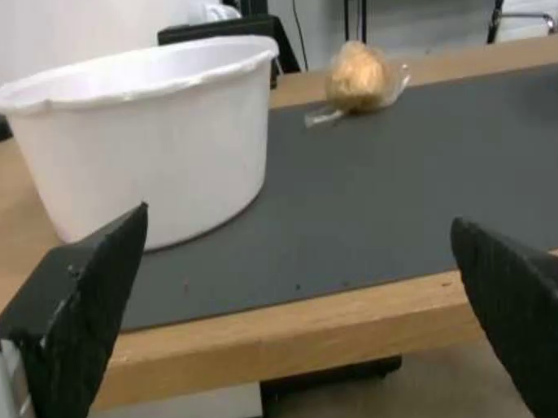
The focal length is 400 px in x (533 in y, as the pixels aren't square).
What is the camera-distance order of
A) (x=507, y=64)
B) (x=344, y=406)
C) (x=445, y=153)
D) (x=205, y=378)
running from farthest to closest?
(x=344, y=406), (x=507, y=64), (x=445, y=153), (x=205, y=378)

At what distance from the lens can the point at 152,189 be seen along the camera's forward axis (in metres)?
0.263

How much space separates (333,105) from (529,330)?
1.438 ft

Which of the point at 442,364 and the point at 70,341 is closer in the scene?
the point at 70,341

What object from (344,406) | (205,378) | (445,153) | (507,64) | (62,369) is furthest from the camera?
(344,406)

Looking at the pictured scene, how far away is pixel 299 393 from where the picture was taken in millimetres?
1236

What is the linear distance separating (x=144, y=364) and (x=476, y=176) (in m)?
0.281

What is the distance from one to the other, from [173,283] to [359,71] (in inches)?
13.00

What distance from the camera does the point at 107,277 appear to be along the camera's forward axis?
0.099 metres

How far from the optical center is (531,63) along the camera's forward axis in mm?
641

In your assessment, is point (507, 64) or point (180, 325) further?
point (507, 64)

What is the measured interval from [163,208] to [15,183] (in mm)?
296

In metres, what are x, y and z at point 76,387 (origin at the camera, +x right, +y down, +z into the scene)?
(-0.045, 0.030, 0.084)

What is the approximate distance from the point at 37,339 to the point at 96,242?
0.095ft

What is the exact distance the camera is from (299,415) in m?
1.168

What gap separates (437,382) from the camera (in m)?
1.219

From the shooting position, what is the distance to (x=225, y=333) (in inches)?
8.61

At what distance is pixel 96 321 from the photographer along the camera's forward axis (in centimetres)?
9.3

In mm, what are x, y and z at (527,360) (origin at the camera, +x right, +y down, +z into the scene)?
(59, 27, 93)

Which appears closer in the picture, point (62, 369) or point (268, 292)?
point (62, 369)

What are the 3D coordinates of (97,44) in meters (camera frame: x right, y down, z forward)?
(-0.363, -0.247, 0.781)

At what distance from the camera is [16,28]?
757 mm

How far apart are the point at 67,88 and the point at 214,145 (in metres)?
0.205
